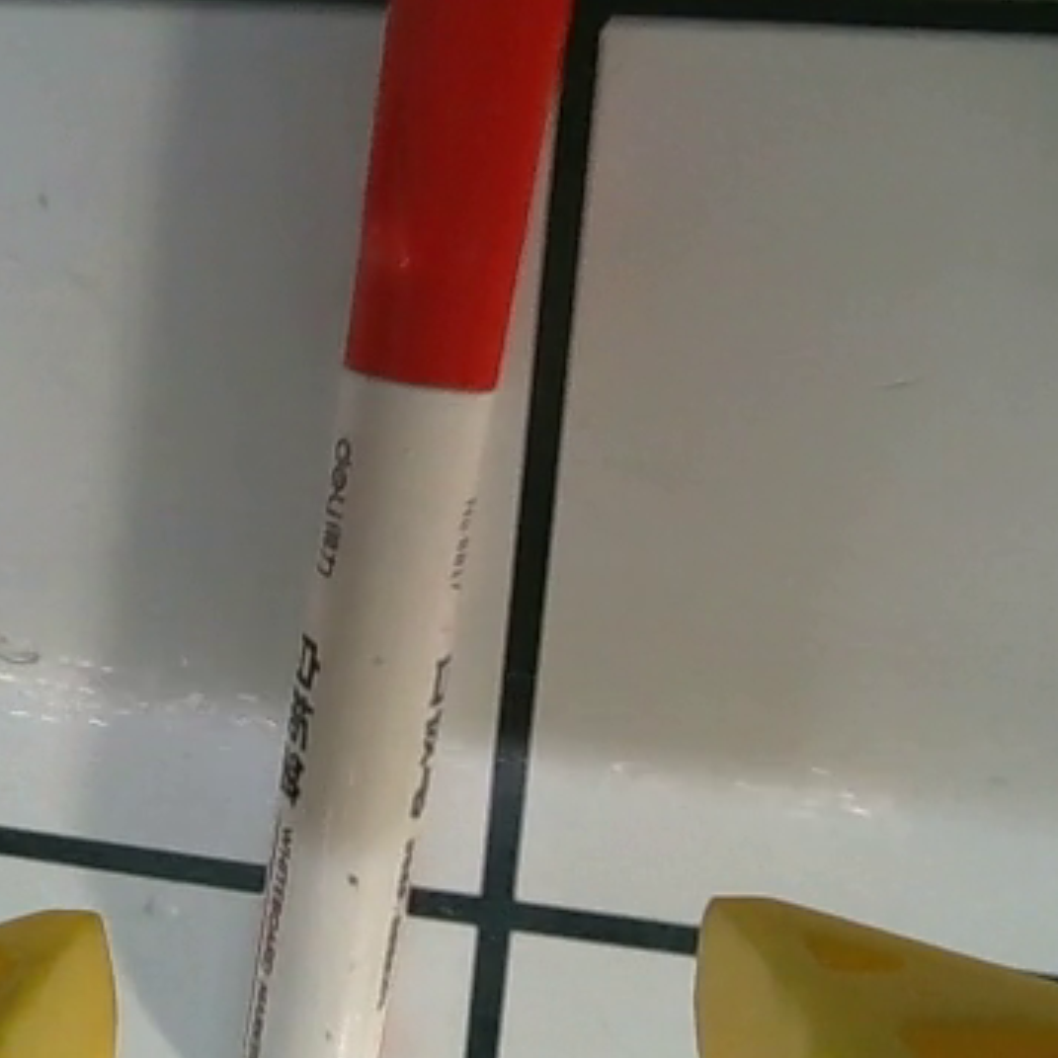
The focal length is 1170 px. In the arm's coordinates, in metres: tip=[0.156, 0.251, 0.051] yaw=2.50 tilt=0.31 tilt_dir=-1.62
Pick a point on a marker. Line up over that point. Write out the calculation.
Marker: at (377, 706)
Where the gripper would land: (459, 762)
Gap right in the image ≈ -0.006 m
Gap up in the image ≈ 0.012 m
Image right, in the arm's axes = (cos(yaw), sin(yaw)) = (cos(2.50), sin(2.50)) = (-0.801, 0.598)
Image up, in the arm's axes = (-sin(yaw), cos(yaw)) = (-0.598, -0.801)
Move = gap right × image right + gap up × image up = -0.006 × (-0.801, 0.598) + 0.012 × (-0.598, -0.801) = (-0.002, -0.013) m
New position = tip + move = (0.156, 0.251) + (-0.002, -0.013) = (0.154, 0.238) m
Length of the move = √((-0.002)² + (-0.013)²) = 0.013 m
Lined up to begin with (within 0.02 m)? 0.013 < 0.02, so yes
